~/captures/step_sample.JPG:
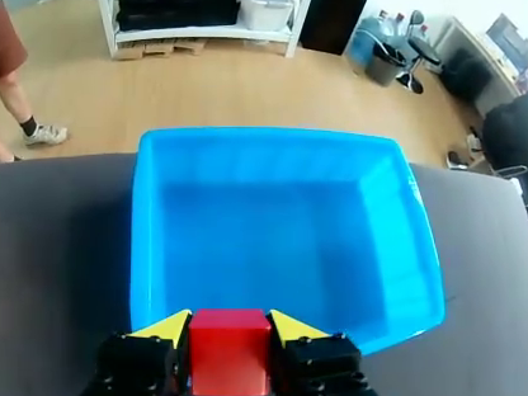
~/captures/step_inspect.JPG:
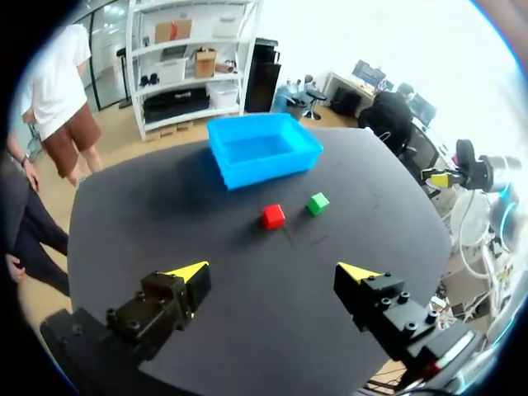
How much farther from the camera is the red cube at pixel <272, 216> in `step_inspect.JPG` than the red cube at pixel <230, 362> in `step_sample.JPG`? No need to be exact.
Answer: 208 millimetres
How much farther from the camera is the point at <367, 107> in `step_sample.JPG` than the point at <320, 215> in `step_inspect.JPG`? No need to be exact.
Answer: 1118 millimetres
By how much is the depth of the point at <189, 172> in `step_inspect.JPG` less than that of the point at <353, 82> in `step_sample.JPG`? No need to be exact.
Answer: 1205 millimetres
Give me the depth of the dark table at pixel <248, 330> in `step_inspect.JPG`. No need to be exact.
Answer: Roughly 205 millimetres
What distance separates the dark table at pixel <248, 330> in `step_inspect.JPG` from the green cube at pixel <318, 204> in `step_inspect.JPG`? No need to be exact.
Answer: Roughly 258 millimetres
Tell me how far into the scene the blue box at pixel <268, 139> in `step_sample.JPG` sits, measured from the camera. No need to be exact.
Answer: Roughly 198 millimetres
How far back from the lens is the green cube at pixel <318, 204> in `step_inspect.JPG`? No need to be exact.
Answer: Roughly 331 millimetres
